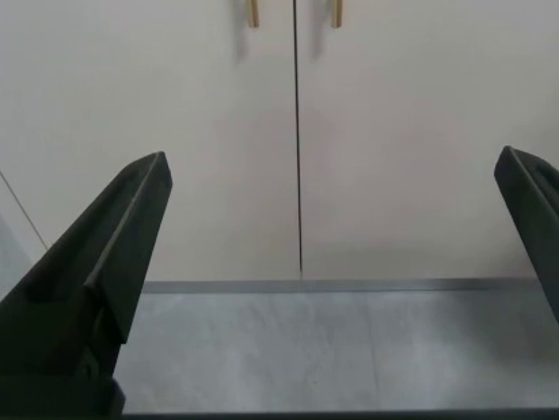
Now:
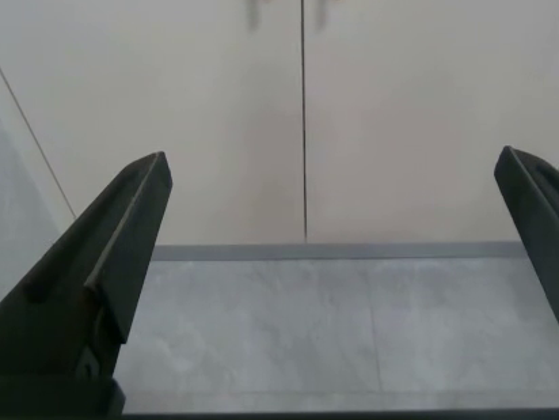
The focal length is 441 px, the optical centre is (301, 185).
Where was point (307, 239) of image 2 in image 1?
[302, 274]
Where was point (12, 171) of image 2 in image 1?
out of view
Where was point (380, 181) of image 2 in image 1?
[382, 217]
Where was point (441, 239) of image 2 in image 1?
[447, 275]
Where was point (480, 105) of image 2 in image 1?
[494, 139]
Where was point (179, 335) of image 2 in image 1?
[165, 378]
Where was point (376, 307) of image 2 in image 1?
[377, 347]
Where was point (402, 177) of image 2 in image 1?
[406, 213]
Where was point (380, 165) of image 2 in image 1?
[382, 201]
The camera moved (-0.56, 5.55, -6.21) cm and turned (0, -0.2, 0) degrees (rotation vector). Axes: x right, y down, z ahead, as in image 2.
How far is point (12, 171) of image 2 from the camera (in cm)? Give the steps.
Match in image 1: out of view, so can't triangulate
Depth ≈ 64.7 cm
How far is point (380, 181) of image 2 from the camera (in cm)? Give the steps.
Match in image 1: (382, 217)
Lens distortion: small
With the camera's turn undone = (382, 217) rotated by (0, 0.2, 0) degrees = (384, 217)
Disparity in y = 217 − 181 = 36 px
Pixels from centre = 217 − 185 = 32 px
Depth = (focal length × move down − pixels from centre × move ahead) / disparity = (441 × 5.55 − 32 × (-6.21)) / 36 = (2447.55 − (-198.72)) / 36 = 2646.27 / 36 = 73.5 cm
